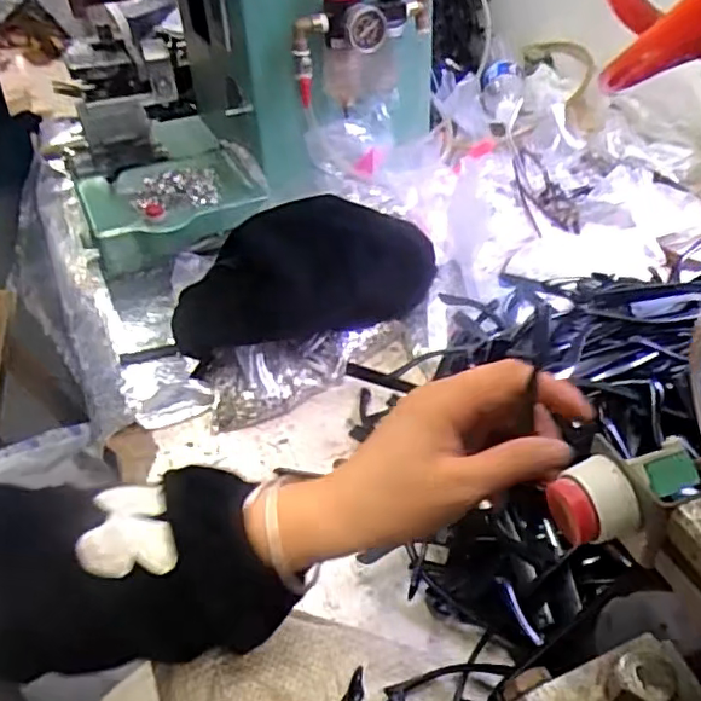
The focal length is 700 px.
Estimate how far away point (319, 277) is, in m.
0.66
